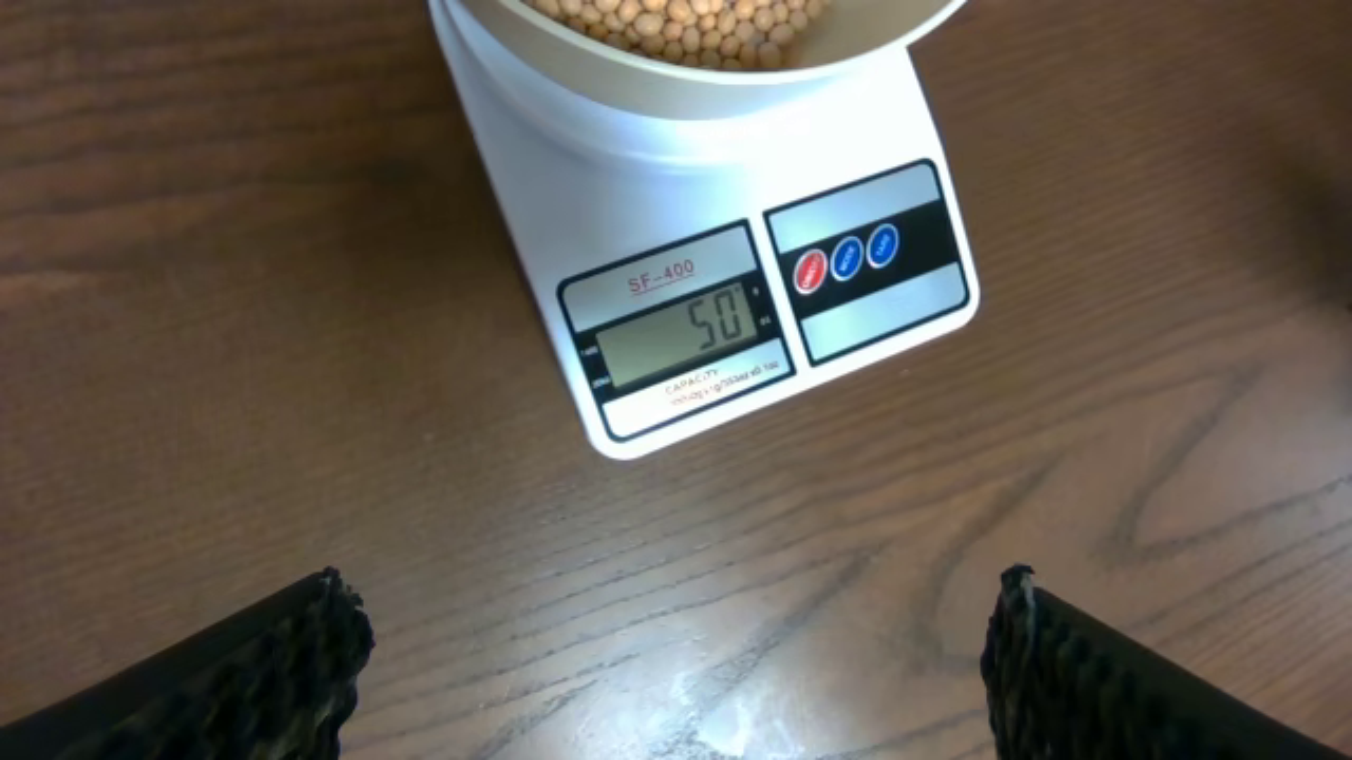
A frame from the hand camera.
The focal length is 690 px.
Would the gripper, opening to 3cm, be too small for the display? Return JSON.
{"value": false}

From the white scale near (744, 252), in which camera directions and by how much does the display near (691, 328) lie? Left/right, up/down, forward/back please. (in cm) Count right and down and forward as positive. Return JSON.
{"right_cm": -1.8, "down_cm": 2.5, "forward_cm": -0.3}

